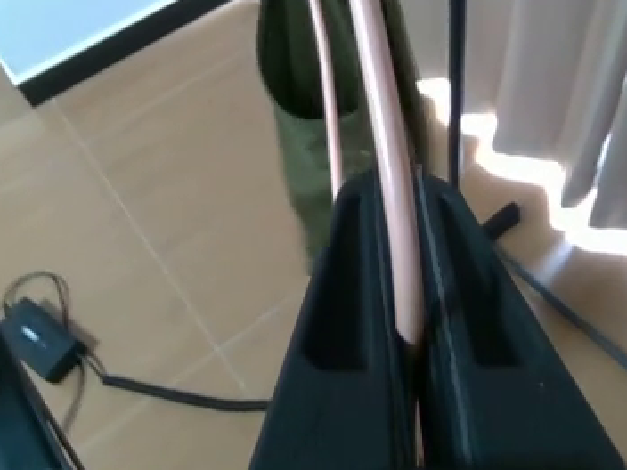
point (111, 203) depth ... 148.2 centimeters
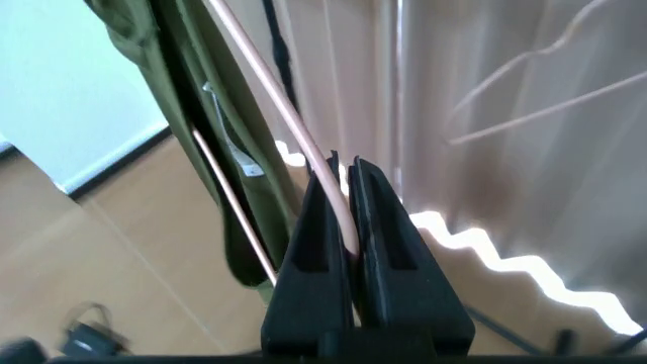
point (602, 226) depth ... 83.7 centimeters
